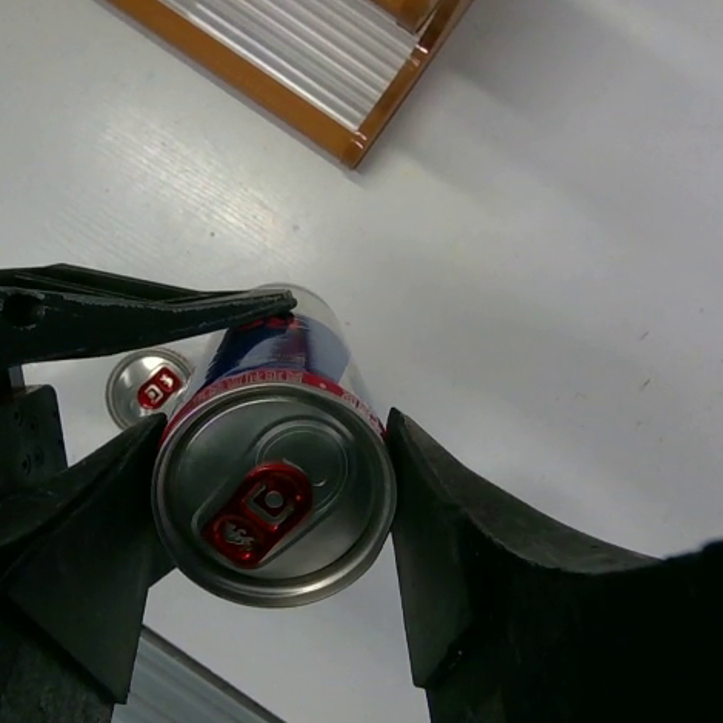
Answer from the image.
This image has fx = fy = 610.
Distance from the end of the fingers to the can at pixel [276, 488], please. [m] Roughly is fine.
0.03m.
